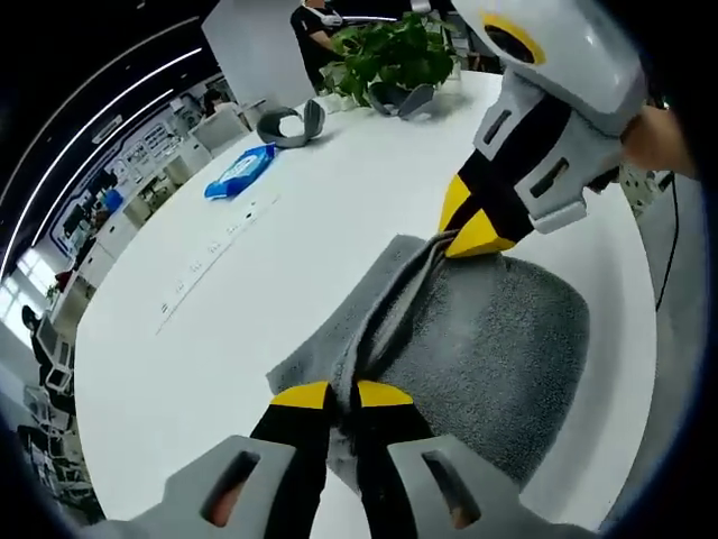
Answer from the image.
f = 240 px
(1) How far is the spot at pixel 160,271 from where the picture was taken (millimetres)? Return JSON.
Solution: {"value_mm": 346}
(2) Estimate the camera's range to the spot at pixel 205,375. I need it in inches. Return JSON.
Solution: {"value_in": 7.6}
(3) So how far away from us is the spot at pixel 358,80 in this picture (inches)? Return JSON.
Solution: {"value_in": 17.9}
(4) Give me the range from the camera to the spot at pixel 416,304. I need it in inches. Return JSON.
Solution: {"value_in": 6.2}
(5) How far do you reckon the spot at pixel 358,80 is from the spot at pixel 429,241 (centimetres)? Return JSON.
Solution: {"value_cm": 55.2}
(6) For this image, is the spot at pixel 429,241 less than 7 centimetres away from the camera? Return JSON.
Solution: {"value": false}
